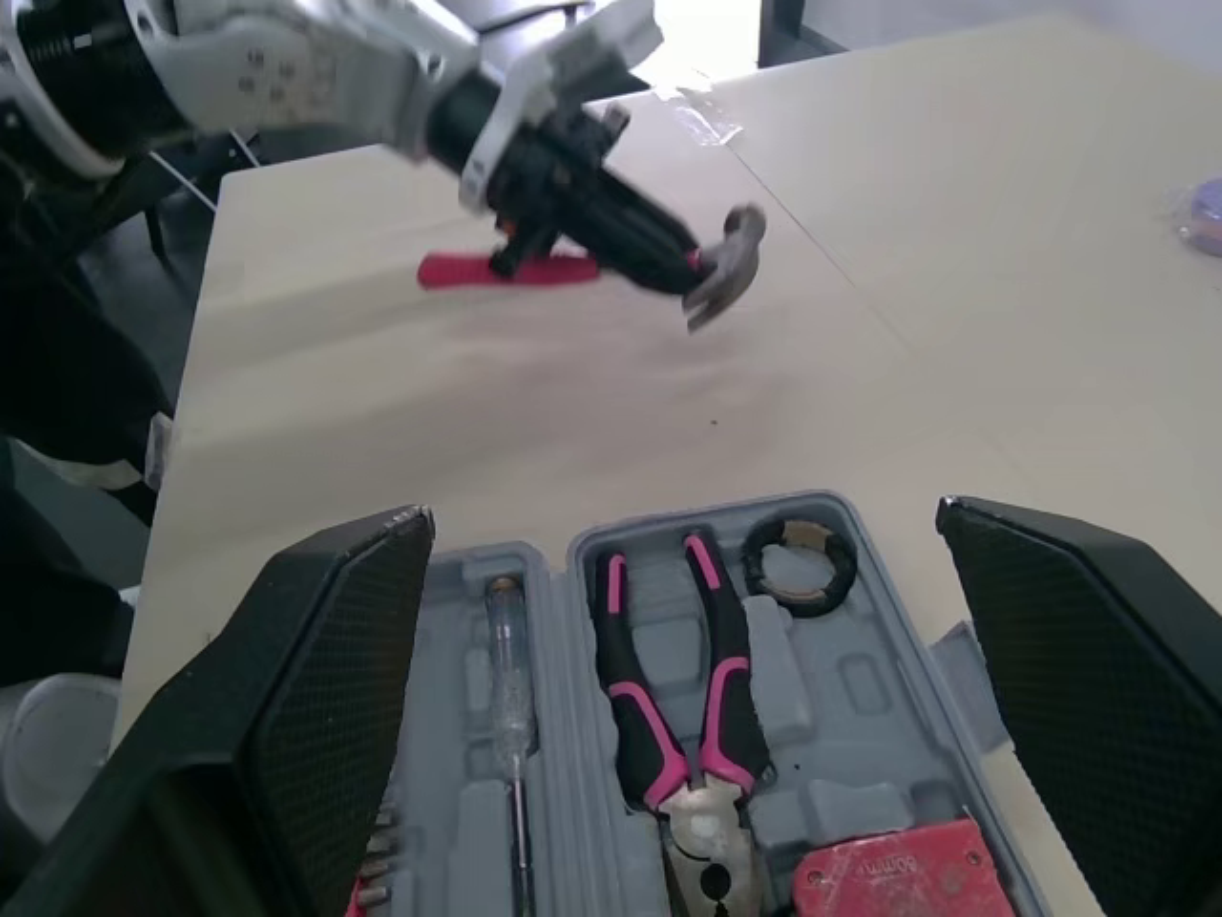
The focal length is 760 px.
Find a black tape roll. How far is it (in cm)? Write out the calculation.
Pixel: (791, 533)
Opposite edges: (745, 539), (848, 590)
Size in the image = √((848 - 745)² + (590 - 539)²) = 115 px
Actual size ≈ 4.4 cm
Depth = focal length × actual size / size in the image = 760 × 4.4 / 115 = 29.1 cm
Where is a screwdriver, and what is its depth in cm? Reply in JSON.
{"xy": [506, 602], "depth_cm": 29.8}
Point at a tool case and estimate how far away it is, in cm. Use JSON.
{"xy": [881, 721], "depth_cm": 25.8}
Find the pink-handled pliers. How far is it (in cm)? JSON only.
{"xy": [707, 841], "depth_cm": 22.9}
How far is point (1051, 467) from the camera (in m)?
0.353
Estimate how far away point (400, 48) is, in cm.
29.9
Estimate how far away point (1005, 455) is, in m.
0.360
